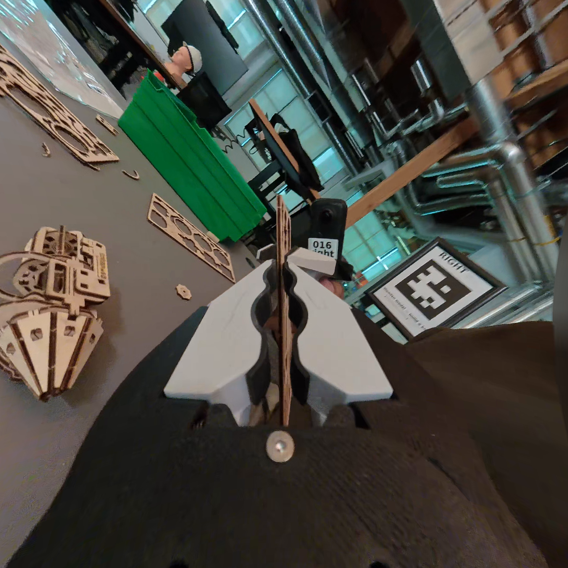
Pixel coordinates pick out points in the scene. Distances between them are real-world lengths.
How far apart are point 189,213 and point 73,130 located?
0.608ft

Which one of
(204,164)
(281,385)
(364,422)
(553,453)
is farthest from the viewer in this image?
(204,164)

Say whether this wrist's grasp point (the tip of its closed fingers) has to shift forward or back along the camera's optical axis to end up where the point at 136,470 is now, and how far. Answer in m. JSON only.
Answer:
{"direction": "back", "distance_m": 0.106}

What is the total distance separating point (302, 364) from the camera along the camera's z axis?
2.85 inches

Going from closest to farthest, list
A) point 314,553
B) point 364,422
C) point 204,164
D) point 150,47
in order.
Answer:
point 314,553, point 364,422, point 204,164, point 150,47

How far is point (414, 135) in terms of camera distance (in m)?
3.606

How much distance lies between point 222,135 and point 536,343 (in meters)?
5.143

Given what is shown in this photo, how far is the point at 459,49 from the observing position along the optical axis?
6.211 ft

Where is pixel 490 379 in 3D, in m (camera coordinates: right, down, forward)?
(0.202, 0.093, 0.234)

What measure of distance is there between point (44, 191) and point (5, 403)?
17.3cm

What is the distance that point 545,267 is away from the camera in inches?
89.46

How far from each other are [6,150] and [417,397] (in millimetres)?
318

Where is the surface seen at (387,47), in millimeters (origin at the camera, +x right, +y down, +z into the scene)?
(1402, -3217, 3241)

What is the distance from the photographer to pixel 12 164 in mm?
188

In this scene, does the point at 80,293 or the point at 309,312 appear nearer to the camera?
the point at 309,312

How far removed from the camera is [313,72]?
4595 mm

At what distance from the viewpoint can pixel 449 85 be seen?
2.129 meters

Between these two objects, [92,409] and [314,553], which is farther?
[92,409]

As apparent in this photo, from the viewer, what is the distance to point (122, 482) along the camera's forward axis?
4.5 centimetres

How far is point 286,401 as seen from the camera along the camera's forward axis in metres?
0.155

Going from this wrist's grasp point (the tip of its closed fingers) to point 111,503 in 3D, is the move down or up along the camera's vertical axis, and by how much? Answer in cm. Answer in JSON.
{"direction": "down", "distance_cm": 5.3}

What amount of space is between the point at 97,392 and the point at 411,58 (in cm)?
461.2

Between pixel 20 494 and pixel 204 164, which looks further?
pixel 204 164

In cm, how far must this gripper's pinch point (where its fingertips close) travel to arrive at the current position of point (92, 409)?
13.8

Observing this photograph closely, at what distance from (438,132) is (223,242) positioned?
13.548 feet

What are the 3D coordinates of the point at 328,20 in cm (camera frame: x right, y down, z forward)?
(68.0, -402.1, 363.8)

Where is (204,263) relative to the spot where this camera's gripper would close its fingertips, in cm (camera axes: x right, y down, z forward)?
(-12.2, -1.8, 21.3)
